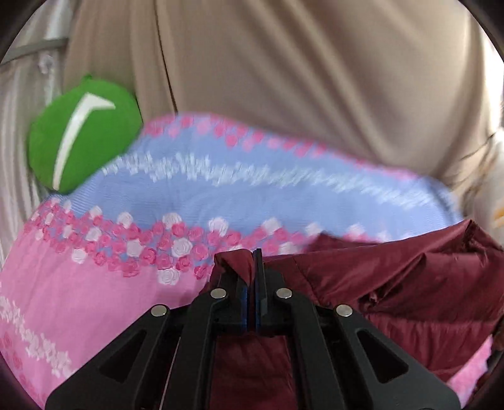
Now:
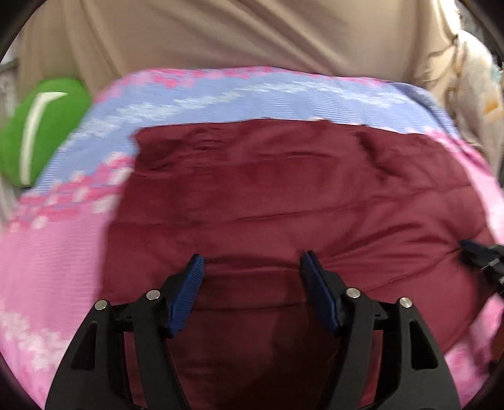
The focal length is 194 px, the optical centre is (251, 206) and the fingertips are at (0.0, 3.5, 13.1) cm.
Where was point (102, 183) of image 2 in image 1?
[157, 245]
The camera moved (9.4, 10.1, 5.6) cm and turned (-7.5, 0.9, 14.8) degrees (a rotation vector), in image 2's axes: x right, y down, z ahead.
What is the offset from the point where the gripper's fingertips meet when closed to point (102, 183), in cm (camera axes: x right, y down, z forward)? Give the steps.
Same point in image 1: (157, 245)
Lens distortion: too large to triangulate
Depth ≈ 23.4 cm
Right of the camera ≈ -23.3 cm
Down from the camera ≈ -3.7 cm
Offset = (right, down, depth) - fingertips = (-23.3, -3.7, 23.4) - (0.0, 3.5, 13.1) = (-23.3, -7.2, 10.3) cm
Is that point where the fingertips would close? no
